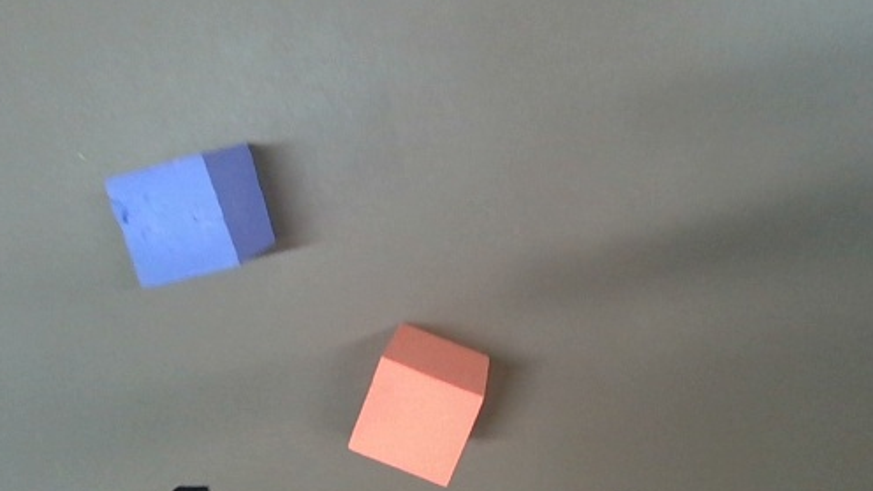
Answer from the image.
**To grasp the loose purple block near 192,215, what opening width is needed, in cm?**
8.1 cm.

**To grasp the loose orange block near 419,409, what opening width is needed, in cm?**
6.1 cm.

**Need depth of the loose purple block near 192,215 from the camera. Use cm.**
35.7 cm.

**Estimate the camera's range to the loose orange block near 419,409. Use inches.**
14.5 in.

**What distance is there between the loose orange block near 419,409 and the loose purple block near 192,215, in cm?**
15.8 cm.

